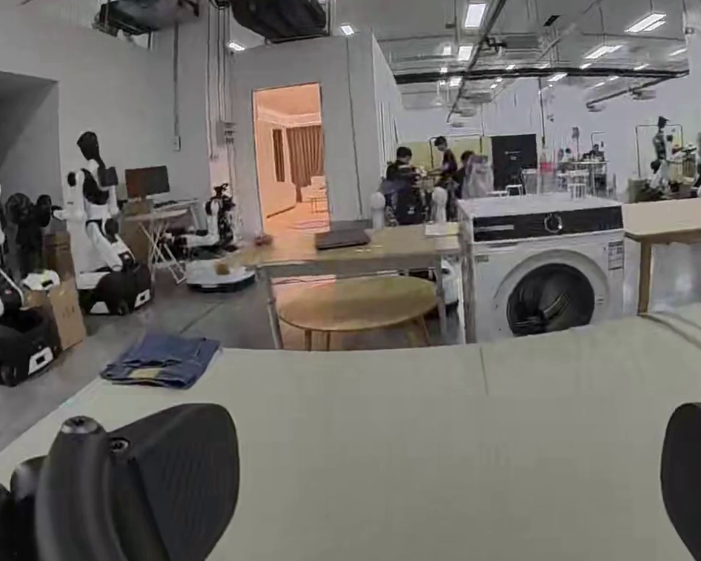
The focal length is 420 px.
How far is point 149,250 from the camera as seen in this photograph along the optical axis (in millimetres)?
4444

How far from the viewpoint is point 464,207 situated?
160.5 centimetres

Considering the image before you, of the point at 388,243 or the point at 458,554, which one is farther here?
the point at 388,243

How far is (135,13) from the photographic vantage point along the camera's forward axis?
4.416 meters

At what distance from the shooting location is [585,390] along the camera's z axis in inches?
29.16

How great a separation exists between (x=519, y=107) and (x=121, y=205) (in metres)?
7.057

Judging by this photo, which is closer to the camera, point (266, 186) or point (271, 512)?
point (271, 512)

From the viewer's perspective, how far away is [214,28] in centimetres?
543.5

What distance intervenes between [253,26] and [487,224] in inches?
207.67

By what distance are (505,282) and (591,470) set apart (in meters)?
0.958

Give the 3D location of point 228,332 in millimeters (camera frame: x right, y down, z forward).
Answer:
(-852, 373, 2907)

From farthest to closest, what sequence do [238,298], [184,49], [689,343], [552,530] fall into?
[184,49], [238,298], [689,343], [552,530]

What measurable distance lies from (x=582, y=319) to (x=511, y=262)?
428 millimetres

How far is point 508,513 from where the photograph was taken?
0.507m

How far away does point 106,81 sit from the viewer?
4.481 metres

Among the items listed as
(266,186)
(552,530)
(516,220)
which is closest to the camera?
(552,530)

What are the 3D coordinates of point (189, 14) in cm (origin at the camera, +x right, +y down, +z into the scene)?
(-244.8, -350.4, 488.8)

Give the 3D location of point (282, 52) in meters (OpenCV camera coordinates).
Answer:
(-1.182, -3.412, 5.855)

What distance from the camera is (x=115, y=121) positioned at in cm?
469.4

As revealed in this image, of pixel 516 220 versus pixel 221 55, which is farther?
pixel 221 55

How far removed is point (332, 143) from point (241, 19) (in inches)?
89.23

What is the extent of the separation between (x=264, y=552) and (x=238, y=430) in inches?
12.59

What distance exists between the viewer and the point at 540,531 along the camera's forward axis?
0.459 metres
